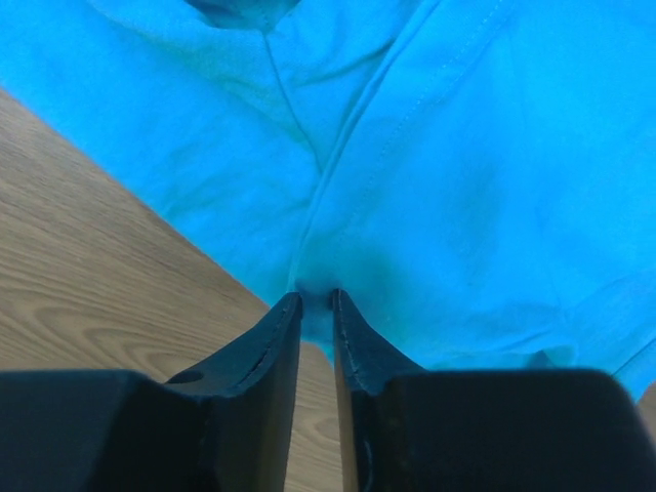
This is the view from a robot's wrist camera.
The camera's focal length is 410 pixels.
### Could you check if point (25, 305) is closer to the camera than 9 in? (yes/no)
yes

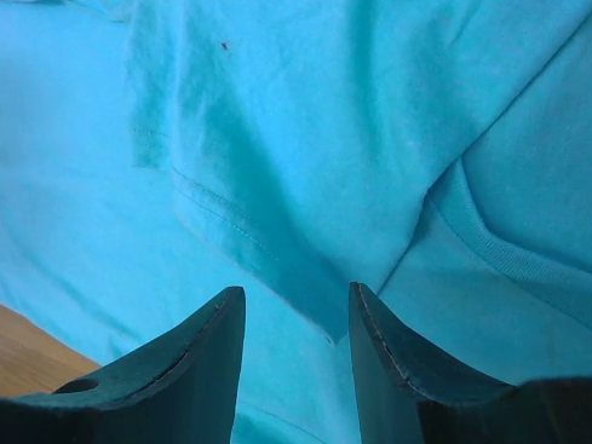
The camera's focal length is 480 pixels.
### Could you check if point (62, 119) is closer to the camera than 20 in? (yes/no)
yes

